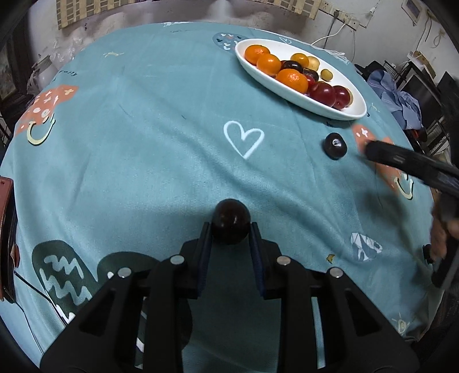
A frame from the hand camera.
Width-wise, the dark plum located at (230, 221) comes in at 26 millimeters.
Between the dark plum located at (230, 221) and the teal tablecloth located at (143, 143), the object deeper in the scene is the teal tablecloth.
